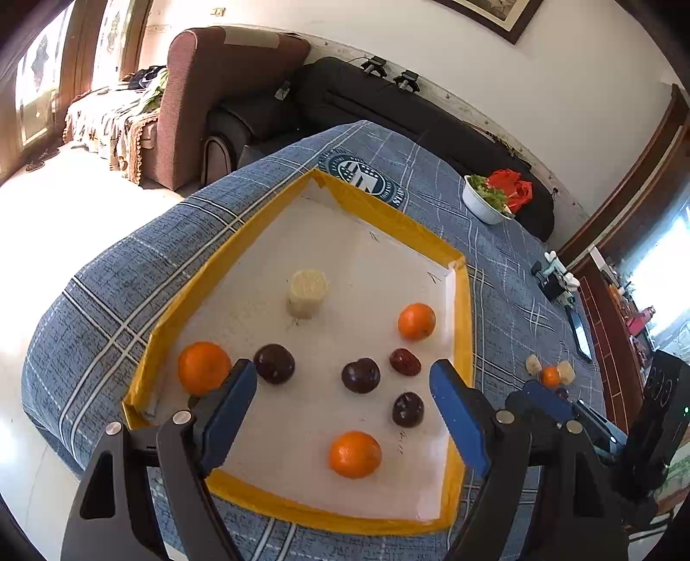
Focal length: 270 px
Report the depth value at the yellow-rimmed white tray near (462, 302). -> Around 11.1 in.
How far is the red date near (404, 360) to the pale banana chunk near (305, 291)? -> About 4.0 in apart.
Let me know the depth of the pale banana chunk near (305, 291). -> About 8.0 in from the camera.
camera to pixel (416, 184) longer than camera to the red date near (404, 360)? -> yes
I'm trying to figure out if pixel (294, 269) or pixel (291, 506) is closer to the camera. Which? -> The nearer one is pixel (291, 506).
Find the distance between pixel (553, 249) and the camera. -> Looks like 61.6 in.
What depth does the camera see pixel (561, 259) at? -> The depth is 53.8 in.
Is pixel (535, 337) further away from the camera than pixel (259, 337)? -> yes
